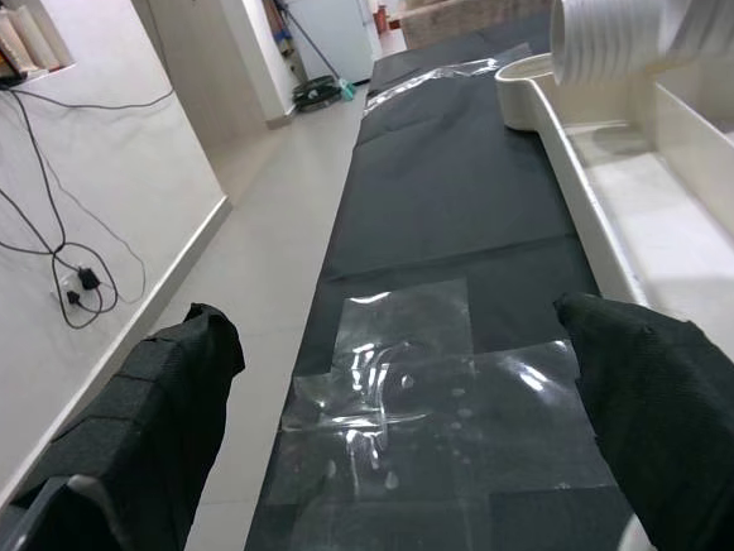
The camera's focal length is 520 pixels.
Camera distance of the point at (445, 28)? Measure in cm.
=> roughly 118.9 cm
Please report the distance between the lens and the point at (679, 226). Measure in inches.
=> roughly 8.9 in
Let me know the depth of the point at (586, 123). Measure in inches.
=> roughly 13.0 in
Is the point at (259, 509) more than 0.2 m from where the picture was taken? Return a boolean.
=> false
